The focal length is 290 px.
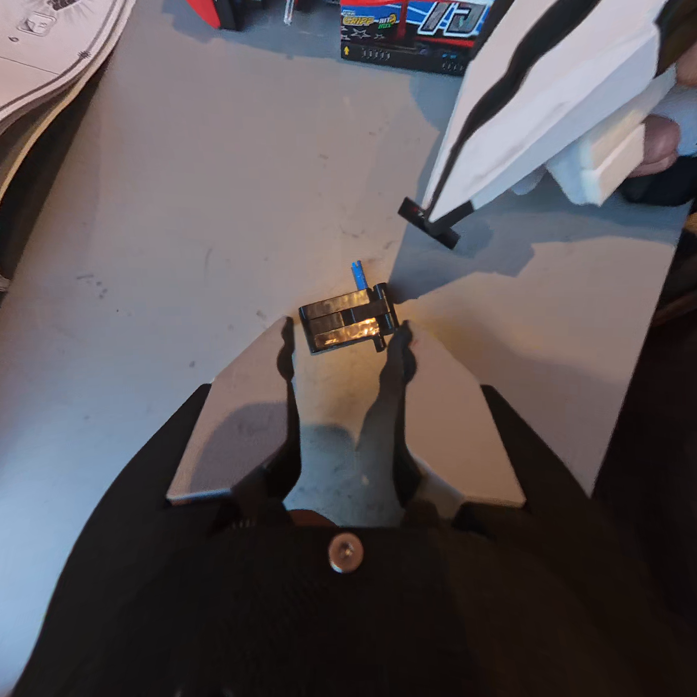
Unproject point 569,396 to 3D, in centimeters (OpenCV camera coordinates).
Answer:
(11.6, 2.5, 15.3)

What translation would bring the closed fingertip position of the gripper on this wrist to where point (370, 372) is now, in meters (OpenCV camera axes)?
(0.012, 0.027, 0.000)

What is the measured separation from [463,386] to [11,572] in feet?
0.72

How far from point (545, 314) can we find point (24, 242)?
0.28m

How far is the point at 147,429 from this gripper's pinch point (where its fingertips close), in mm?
115

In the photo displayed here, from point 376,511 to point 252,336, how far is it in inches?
4.27

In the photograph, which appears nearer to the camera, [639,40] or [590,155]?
[639,40]

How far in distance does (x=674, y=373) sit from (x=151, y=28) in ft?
1.24

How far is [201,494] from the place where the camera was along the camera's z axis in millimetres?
62

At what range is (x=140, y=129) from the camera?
163mm

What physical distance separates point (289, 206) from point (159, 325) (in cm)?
9.4

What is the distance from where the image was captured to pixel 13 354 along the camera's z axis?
0.488ft

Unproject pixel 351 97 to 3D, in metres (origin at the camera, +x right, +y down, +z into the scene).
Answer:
(0.002, -0.145, 0.169)

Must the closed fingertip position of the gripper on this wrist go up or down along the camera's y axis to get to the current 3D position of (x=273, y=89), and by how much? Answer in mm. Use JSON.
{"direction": "up", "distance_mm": 134}

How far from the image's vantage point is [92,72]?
16.1 cm

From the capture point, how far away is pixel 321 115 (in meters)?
0.17

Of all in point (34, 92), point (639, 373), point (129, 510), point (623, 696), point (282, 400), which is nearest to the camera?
point (623, 696)

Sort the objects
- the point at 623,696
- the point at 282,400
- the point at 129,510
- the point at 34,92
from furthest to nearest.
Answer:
the point at 34,92
the point at 282,400
the point at 129,510
the point at 623,696

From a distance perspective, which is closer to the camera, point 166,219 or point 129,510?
point 129,510

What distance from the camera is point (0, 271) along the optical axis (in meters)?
0.15

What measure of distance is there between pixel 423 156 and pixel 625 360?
156 millimetres

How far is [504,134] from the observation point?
0.09 metres

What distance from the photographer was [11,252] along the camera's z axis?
15.4 cm

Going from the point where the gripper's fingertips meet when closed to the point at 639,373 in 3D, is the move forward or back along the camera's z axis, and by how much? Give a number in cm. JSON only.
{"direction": "forward", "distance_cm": 4.2}

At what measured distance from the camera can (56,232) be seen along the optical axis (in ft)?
0.51

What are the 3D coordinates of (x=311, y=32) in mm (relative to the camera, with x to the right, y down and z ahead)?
(-22, -186, 172)

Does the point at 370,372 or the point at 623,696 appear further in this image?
the point at 370,372
